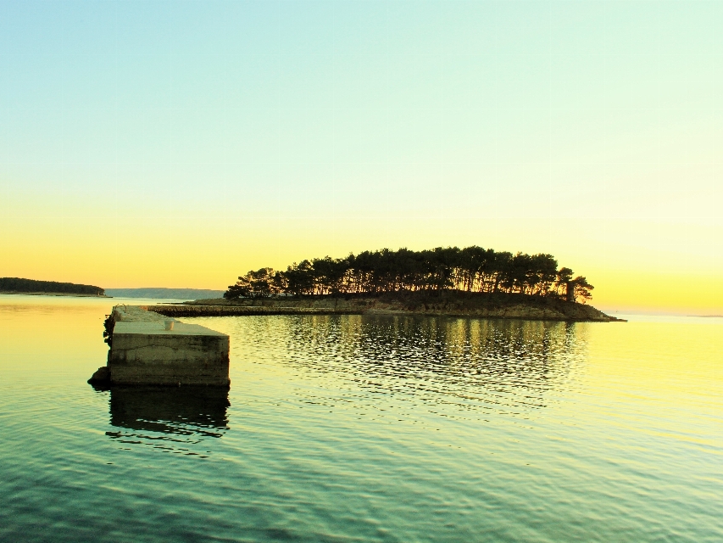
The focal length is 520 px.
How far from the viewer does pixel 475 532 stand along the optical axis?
11.1 meters

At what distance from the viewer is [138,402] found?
76.4 feet

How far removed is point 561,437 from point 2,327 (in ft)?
219

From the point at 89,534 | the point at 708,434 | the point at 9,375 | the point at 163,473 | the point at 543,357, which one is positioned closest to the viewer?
the point at 89,534

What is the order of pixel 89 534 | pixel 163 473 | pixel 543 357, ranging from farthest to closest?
pixel 543 357 > pixel 163 473 > pixel 89 534

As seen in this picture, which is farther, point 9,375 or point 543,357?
point 543,357

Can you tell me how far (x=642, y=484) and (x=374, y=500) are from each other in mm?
8207

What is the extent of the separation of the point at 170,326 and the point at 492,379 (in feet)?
69.6

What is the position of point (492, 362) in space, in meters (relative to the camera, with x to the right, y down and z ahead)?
(11.37, 7.90, 45.31)

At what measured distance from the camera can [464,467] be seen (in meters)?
15.8

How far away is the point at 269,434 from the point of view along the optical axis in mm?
18380

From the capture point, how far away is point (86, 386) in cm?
2690

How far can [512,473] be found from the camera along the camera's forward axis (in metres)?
15.3

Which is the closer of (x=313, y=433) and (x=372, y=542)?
(x=372, y=542)

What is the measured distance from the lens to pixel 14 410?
20.6 metres

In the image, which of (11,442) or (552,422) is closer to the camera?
(11,442)

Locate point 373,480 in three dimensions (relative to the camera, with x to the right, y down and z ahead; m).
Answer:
(0.32, 5.61, 14.02)

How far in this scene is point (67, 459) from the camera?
14720 mm

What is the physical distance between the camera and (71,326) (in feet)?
238

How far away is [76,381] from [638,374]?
40.7 meters

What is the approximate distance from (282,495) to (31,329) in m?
61.5

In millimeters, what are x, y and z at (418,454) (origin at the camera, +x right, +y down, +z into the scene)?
(1830, 5892, 16861)

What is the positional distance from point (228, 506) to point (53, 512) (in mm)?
3632
